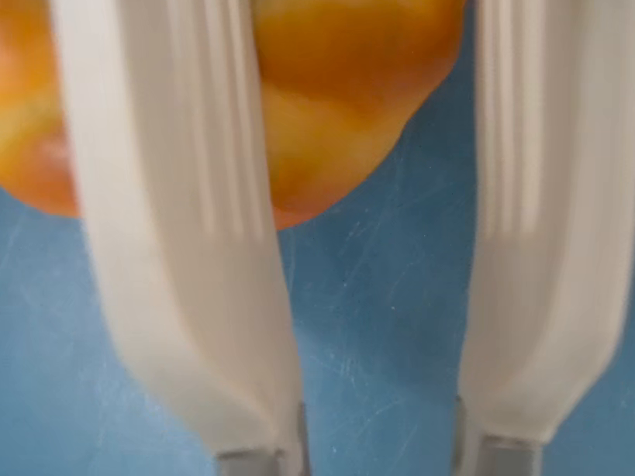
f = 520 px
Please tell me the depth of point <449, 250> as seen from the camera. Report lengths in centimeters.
Roughly 12.2 centimeters.
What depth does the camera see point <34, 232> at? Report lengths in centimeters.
Roughly 11.6 centimeters.
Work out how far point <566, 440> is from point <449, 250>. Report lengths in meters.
Roughly 0.070 meters.
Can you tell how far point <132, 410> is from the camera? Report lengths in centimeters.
Roughly 13.0 centimeters.
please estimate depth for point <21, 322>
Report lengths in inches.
Roughly 4.8 inches.
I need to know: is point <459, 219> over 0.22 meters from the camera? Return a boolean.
False
